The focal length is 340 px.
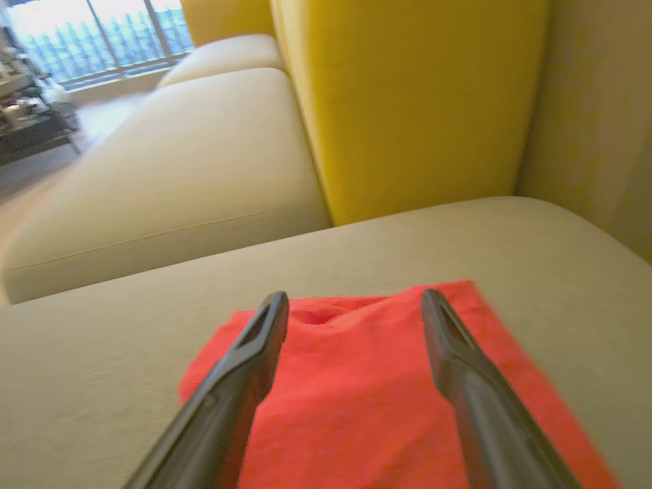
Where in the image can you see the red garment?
(354, 388)

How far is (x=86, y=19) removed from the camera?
10.424 feet

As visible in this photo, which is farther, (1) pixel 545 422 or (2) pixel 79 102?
(2) pixel 79 102

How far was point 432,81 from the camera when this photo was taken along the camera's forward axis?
1.345ft

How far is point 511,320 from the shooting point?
0.850ft

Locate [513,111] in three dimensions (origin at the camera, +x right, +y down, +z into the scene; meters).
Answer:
(0.247, -0.176, 0.436)

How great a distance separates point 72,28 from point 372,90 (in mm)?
4033

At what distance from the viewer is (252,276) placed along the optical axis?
354 mm

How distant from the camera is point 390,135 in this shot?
17.80 inches

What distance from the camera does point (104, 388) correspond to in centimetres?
26.7

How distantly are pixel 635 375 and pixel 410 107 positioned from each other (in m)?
0.360

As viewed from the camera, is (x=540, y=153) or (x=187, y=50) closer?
(x=540, y=153)

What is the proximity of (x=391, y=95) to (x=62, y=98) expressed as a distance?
10.249 ft

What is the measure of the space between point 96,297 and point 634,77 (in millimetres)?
616

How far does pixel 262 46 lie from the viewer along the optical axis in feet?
5.956

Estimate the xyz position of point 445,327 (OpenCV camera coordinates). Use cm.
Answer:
(3.2, 2.2, 8.6)

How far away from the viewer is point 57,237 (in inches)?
22.01

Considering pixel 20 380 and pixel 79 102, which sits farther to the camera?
pixel 79 102
